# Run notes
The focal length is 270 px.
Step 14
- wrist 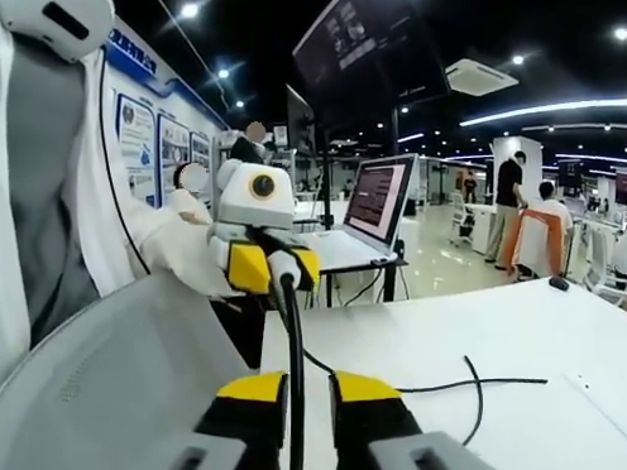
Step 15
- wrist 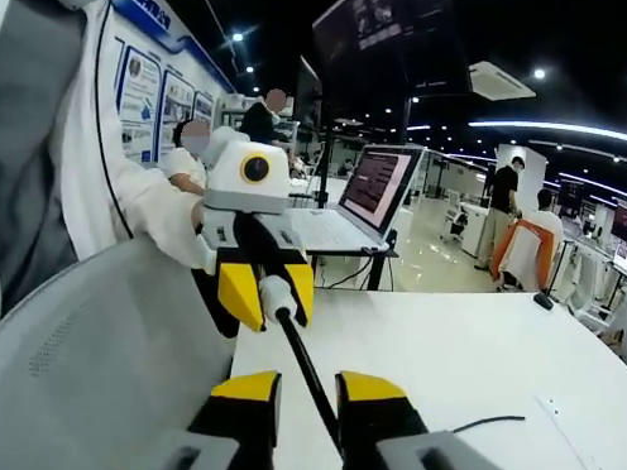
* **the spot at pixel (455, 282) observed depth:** 264.5 cm.
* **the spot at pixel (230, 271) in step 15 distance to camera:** 17.2 cm.
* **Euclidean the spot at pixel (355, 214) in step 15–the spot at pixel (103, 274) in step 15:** 65.4 cm.
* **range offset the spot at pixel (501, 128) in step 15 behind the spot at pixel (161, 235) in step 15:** 394.2 cm.
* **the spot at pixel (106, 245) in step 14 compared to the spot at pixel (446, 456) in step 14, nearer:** The spot at pixel (446, 456) in step 14.
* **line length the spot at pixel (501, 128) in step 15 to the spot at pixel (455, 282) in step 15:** 394.7 cm.
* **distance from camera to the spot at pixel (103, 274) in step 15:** 21.0 cm.
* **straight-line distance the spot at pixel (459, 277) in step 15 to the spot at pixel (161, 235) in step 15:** 320.2 cm.
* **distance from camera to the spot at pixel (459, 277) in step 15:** 280.0 cm.
